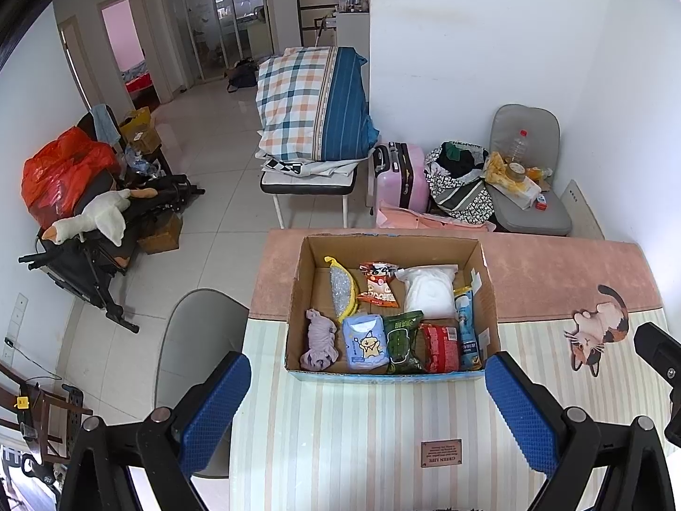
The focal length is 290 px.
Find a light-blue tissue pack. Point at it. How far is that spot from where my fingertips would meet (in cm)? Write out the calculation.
Where the fingertips would meet: at (365, 343), depth ≈ 13.1 cm
Light-blue tissue pack: at (364, 343), depth ≈ 49.2 cm
Ahead = object depth − fingertip depth = 49.2 − 13.1 = 36.1 cm
Right of the fingertips ≈ -0.2 cm
Down from the fingertips ≈ 9.6 cm
Total distance = √(ahead² + right² + down²) = √(36.1² + (-0.2)² + 9.6²) = 37.4 cm
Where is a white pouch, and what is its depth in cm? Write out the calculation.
Location: (430, 284)
Edges: (426, 266), (428, 319)
Span in pixels = √((428 − 426)² + (319 − 266)²) = 53 px
Physical span ≈ 10.2 cm
Depth = focal length × physical span ÷ span in pixels = 290 × 10.2 ÷ 53 = 55.8 cm
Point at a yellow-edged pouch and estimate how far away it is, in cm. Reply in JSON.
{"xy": [340, 288], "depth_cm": 54.1}
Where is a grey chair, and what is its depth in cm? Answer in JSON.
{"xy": [195, 326], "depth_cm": 45.4}
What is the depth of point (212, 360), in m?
0.477
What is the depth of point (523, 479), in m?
0.371
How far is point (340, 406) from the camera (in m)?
0.466
